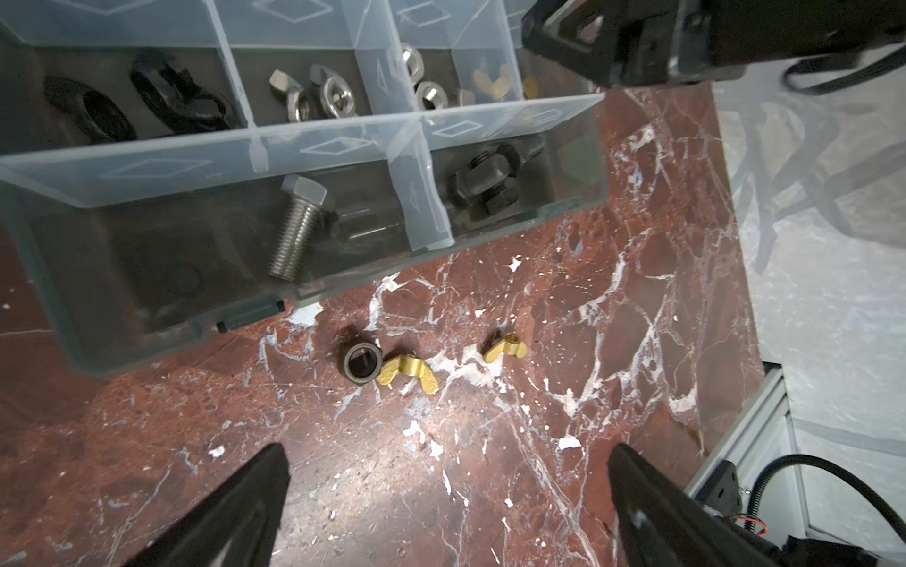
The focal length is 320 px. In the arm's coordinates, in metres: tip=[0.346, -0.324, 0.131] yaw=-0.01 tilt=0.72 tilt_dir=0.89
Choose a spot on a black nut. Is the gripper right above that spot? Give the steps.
Black nut: at (361, 362)
Where the gripper would land: (360, 388)
Error right in the image ≈ 0.002 m
Error up in the image ≈ 0.014 m
Image right, in the arm's axes = (cos(yaw), sin(yaw)) = (cos(-0.01), sin(-0.01)) = (1.000, -0.010)
Image up, in the arm's axes = (-sin(yaw), cos(yaw)) = (0.010, 1.000)
Move = error right × image right + error up × image up = 0.002 × (1.000, -0.010) + 0.014 × (0.010, 1.000) = (0.002, 0.014) m
Goal = tip + move = (0.346, -0.324) + (0.002, 0.014) = (0.348, -0.310) m
Length of the move = √(0.002² + 0.014²) = 0.014 m
Lined up (within 0.02 m)? 0.014 < 0.02, so yes
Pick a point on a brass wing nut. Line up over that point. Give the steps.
Brass wing nut: at (407, 368)
Where the gripper would land: (360, 388)
Error right in the image ≈ 0.028 m
Error up in the image ≈ 0.009 m
Image right, in the arm's axes = (cos(yaw), sin(yaw)) = (cos(-0.01), sin(-0.01)) = (1.000, -0.010)
Image up, in the arm's axes = (-sin(yaw), cos(yaw)) = (0.010, 1.000)
Move = error right × image right + error up × image up = 0.028 × (1.000, -0.010) + 0.009 × (0.010, 1.000) = (0.028, 0.009) m
Goal = tip + move = (0.346, -0.324) + (0.028, 0.009) = (0.374, -0.315) m
Length of the move = √(0.028² + 0.009²) = 0.029 m
Lined up already (within 0.02 m)? 0.029 ≥ 0.02, so no
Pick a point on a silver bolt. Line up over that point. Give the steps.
Silver bolt: at (296, 230)
Where the gripper would land: (360, 388)
Error right in the image ≈ -0.038 m
Error up in the image ≈ 0.083 m
Image right, in the arm's axes = (cos(yaw), sin(yaw)) = (cos(-0.01), sin(-0.01)) = (1.000, -0.010)
Image up, in the arm's axes = (-sin(yaw), cos(yaw)) = (0.010, 1.000)
Move = error right × image right + error up × image up = -0.038 × (1.000, -0.010) + 0.083 × (0.010, 1.000) = (-0.037, 0.083) m
Goal = tip + move = (0.346, -0.324) + (-0.037, 0.083) = (0.309, -0.241) m
Length of the move = √((-0.037)² + 0.083²) = 0.091 m
Lined up already (within 0.02 m)? 0.091 ≥ 0.02, so no
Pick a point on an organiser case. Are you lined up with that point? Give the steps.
Organiser case: at (146, 314)
Where the gripper would land: (360, 388)
Error right in the image ≈ -0.099 m
Error up in the image ≈ 0.042 m
Image right, in the arm's axes = (cos(yaw), sin(yaw)) = (cos(-0.01), sin(-0.01)) = (1.000, -0.010)
Image up, in the arm's axes = (-sin(yaw), cos(yaw)) = (0.010, 1.000)
Move = error right × image right + error up × image up = -0.099 × (1.000, -0.010) + 0.042 × (0.010, 1.000) = (-0.099, 0.043) m
Goal = tip + move = (0.346, -0.324) + (-0.099, 0.043) = (0.247, -0.281) m
Length of the move = √((-0.099)² + 0.043²) = 0.108 m
Lined up (within 0.02 m)? 0.108 ≥ 0.02, so no
